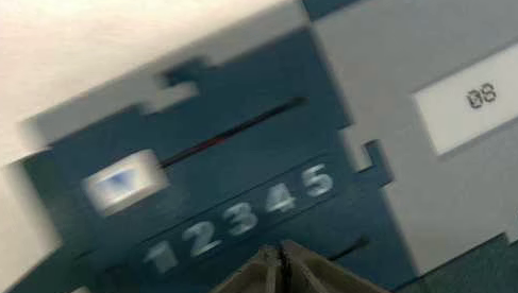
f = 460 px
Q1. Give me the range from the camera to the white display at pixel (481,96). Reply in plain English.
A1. The depth of the white display at pixel (481,96) is 17.1 centimeters.

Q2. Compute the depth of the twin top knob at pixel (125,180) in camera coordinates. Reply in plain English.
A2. The depth of the twin top knob at pixel (125,180) is 13.9 centimeters.

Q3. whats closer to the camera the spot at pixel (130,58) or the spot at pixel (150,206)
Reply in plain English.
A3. The spot at pixel (130,58) and the spot at pixel (150,206) differ in depth, and the closer of them is the spot at pixel (150,206).

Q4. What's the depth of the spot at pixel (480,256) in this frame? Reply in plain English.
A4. From the viewpoint of this photo, the spot at pixel (480,256) is 17.0 centimeters away.

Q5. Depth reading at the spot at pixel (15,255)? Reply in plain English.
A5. In camera coordinates, the spot at pixel (15,255) has a depth of 22.8 centimeters.

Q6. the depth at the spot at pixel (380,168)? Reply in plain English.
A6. The spot at pixel (380,168) sits 16.4 centimeters from the camera.

